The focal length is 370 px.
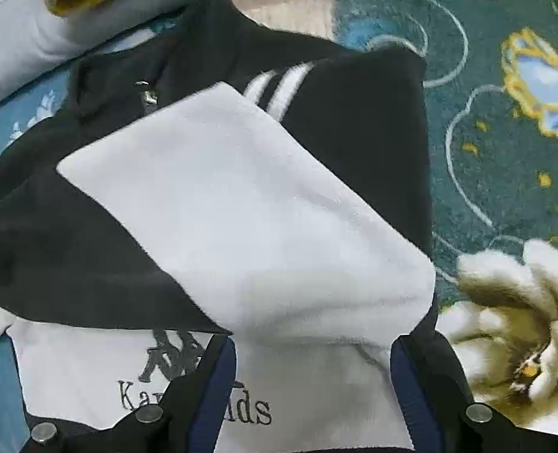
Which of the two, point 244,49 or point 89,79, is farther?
point 89,79

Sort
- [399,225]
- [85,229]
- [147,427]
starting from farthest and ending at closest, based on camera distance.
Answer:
[85,229], [399,225], [147,427]

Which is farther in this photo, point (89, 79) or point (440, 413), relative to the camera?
point (89, 79)

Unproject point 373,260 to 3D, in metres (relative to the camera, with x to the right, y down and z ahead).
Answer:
(0.049, 0.018, 0.189)

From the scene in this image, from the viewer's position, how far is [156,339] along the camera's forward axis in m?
0.236

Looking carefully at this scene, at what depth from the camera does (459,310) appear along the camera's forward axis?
208 millimetres

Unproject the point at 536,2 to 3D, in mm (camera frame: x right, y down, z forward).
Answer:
(198, -186, 198)

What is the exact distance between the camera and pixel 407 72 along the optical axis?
0.188 m

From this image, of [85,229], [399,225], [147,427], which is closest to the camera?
[147,427]

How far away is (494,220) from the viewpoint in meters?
0.206

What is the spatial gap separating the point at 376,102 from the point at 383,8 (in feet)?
0.337

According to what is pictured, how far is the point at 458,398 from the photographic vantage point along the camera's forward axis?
7.7 centimetres

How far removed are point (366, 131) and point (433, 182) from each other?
63mm

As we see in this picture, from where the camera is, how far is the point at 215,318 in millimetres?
209

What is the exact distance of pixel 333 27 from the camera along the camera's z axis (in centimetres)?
22.5

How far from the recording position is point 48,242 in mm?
249

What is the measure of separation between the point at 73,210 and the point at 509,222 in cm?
30.0

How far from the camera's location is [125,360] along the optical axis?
0.790 ft

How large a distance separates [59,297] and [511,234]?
1.070 ft

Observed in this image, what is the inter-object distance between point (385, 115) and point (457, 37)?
0.344ft

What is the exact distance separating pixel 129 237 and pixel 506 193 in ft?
0.806

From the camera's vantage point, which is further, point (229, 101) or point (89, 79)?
point (89, 79)

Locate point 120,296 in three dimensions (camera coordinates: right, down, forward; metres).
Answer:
(-0.107, 0.045, 0.226)
